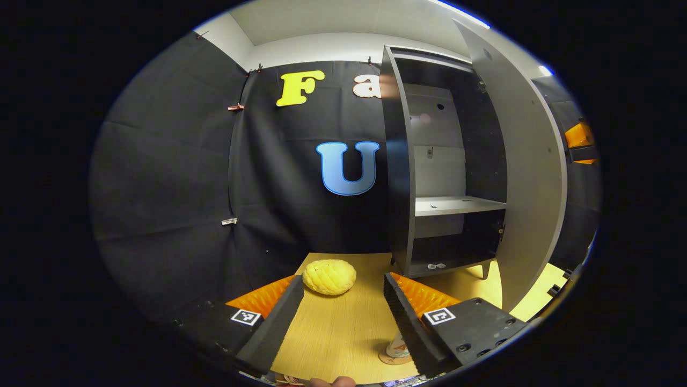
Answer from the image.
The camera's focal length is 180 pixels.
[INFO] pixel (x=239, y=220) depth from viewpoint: 84.0 centimetres
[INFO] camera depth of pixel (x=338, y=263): 52.7 centimetres
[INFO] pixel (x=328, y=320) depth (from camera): 36.3 centimetres
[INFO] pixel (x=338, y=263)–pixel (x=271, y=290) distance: 45.6 centimetres
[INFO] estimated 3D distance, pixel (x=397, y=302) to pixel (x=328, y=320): 41.8 centimetres
